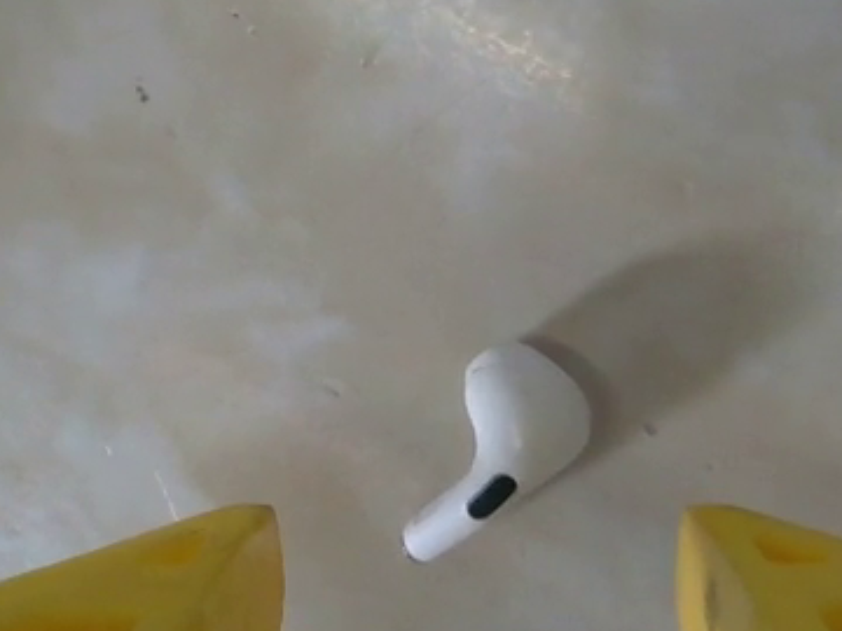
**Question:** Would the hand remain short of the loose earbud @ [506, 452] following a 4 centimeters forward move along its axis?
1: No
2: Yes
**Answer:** 1: No

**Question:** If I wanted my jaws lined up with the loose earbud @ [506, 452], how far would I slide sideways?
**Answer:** right: 0.4 centimeters

